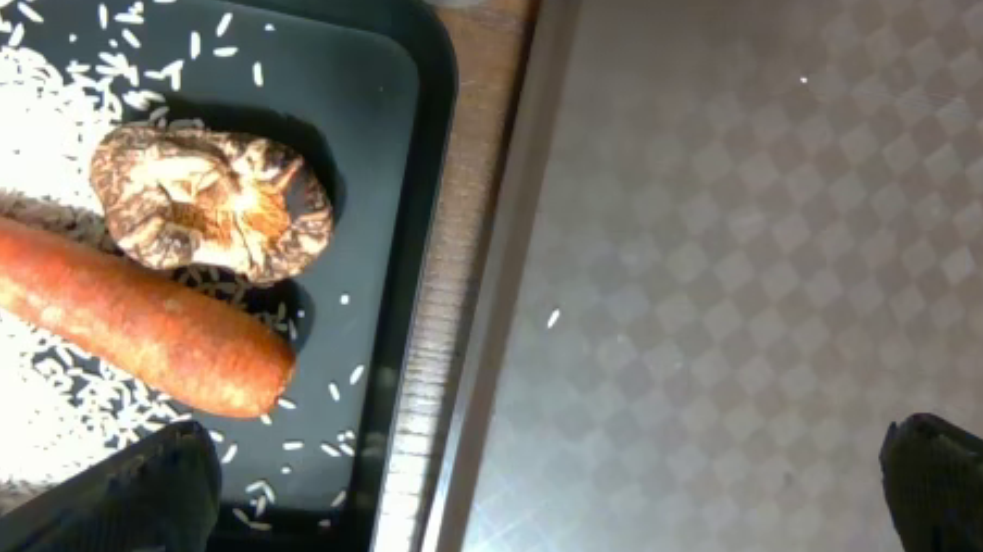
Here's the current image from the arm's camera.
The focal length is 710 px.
Query: How much lateral travel brings the tool tip in line with the carrot at (168,333)?
Result: 10 centimeters left
Query: Does the direction the gripper faces take it within 3 centimeters of the black tray at (353,98)?
Result: no
Query: For this image, determine the depth of the carrot at (168,333).
Result: 19 centimeters
Query: The black tray at (353,98): how far in front of the fingers, along the direction the hand points?
Result: 14 centimeters
